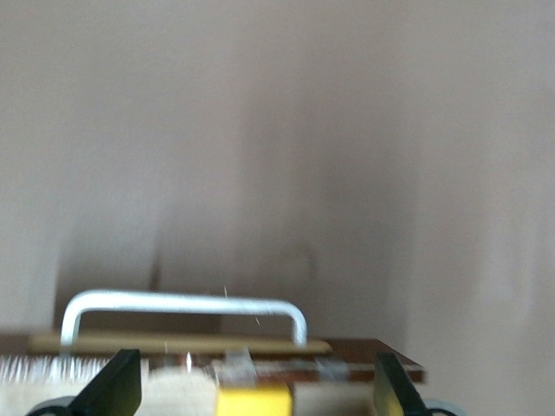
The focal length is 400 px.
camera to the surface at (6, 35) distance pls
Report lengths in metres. Somewhere near 0.394 m.
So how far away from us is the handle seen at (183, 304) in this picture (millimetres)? Roughly 330 mm.
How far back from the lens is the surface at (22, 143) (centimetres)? That's 39.7 cm.
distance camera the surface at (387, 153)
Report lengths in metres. The surface at (387, 153) sits about 0.461 m away.
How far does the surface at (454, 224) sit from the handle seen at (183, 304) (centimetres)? Just about 33.0 cm.
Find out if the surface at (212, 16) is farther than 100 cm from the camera no
